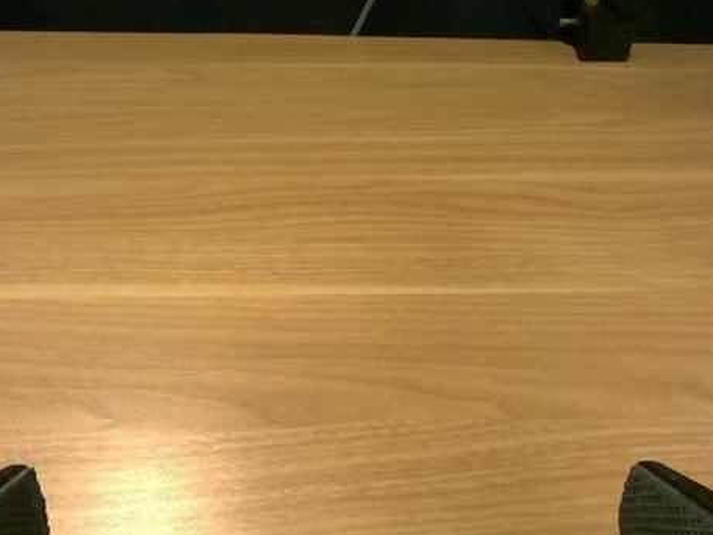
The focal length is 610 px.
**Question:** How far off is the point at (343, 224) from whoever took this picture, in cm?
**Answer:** ~35.7 cm

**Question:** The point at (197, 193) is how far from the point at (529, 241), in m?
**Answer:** ~0.198 m

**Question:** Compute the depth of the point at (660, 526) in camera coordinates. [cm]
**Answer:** ~7.3 cm

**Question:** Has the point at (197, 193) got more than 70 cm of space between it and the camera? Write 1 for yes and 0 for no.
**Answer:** 0

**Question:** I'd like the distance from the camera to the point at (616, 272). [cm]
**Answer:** ~33.8 cm

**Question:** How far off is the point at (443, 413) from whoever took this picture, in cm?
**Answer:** ~25.8 cm

